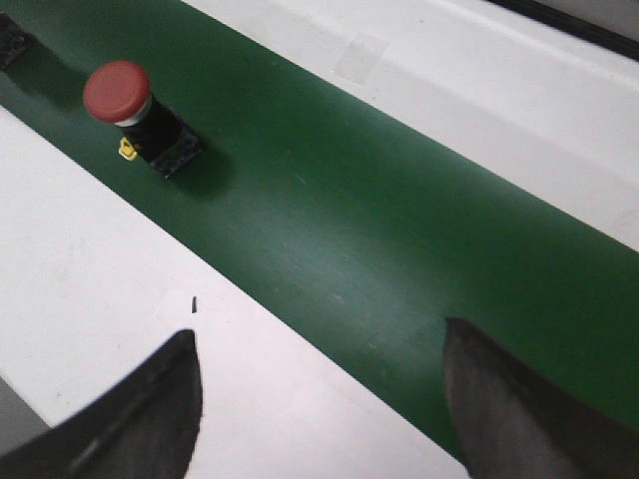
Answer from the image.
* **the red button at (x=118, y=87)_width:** 3.8 centimeters
